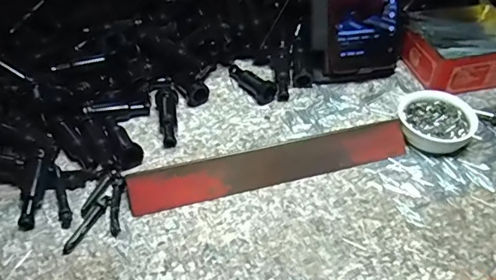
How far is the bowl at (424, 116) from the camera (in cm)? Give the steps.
Endpoints: (399, 119), (479, 120)
Real span ≈ 7.8 cm
Span in pixels = sqrt((479 - 399)^2 + (120 - 119)^2) = 80 px
Focal length ≈ 480 px
Distance = focal length * real span / span in pixels = 480 * 7.8 / 80 = 46.8 cm
